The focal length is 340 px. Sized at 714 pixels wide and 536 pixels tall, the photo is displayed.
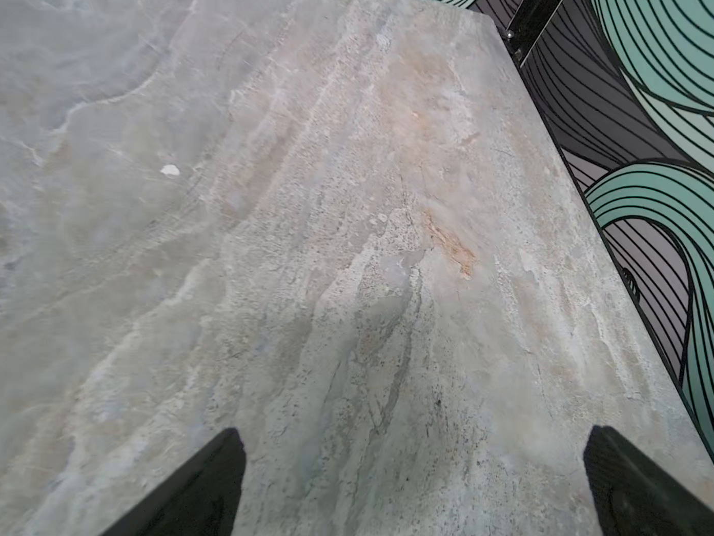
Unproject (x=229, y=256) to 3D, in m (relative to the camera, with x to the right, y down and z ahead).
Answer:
(-0.066, -0.006, 0.196)

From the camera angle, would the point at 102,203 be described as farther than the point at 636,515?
Yes

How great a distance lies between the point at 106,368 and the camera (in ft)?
0.540

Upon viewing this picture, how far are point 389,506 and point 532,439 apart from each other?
87mm

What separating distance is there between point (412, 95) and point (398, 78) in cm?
2.1

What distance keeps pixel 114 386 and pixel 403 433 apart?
0.417 ft

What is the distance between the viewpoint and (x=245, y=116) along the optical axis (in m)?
0.240

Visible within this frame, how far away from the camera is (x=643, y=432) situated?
200mm

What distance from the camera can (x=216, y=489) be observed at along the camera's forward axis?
0.308 feet

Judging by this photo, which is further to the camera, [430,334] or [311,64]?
[311,64]

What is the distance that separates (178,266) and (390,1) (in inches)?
13.23

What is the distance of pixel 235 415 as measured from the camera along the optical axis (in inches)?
6.50

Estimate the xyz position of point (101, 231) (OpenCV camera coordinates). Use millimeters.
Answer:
(-122, -18, 189)

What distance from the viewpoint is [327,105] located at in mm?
263

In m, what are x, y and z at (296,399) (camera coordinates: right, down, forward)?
(-0.027, 0.057, 0.173)

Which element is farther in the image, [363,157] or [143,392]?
[363,157]

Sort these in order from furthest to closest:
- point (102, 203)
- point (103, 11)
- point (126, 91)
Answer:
point (103, 11) > point (126, 91) > point (102, 203)

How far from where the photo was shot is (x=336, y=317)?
19.4 centimetres

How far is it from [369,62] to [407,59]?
0.140ft

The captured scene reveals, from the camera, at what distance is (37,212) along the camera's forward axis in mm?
186

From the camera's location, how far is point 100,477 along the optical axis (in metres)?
0.149

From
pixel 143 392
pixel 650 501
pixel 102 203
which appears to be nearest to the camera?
pixel 650 501

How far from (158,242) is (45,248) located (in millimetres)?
42
